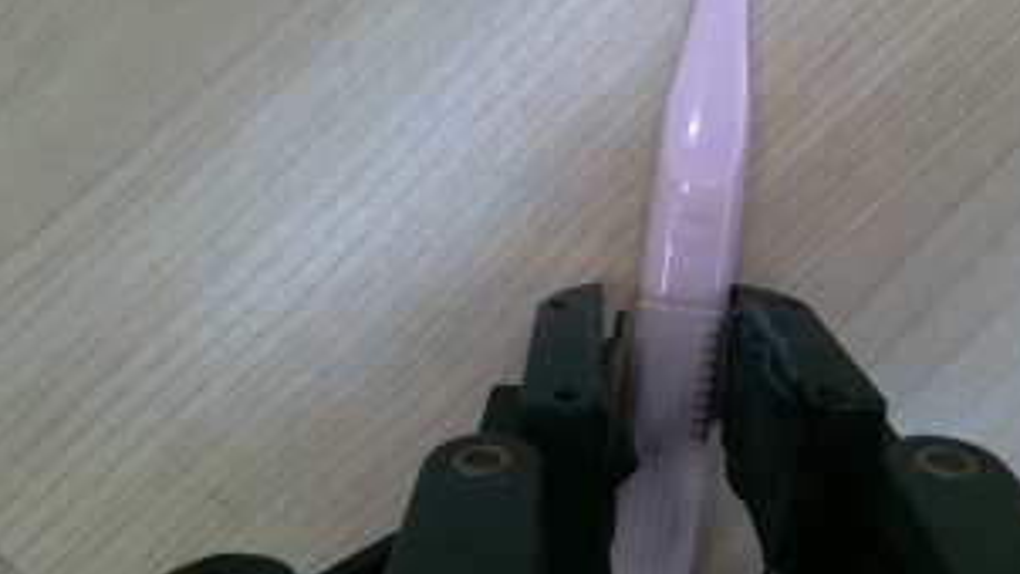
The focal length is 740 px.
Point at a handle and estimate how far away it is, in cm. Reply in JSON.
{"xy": [697, 136], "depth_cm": 10.0}
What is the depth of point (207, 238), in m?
0.11
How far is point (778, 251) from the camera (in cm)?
10.7
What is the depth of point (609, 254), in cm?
10.7
